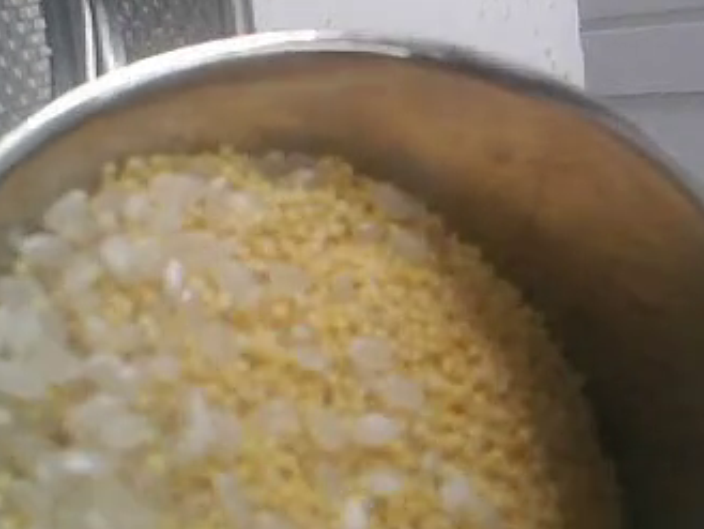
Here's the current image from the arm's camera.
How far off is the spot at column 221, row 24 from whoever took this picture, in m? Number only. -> 0.188
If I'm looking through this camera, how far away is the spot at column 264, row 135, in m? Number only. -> 0.108
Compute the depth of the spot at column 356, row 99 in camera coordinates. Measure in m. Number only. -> 0.106
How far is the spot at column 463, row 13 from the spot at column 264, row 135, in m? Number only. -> 0.264
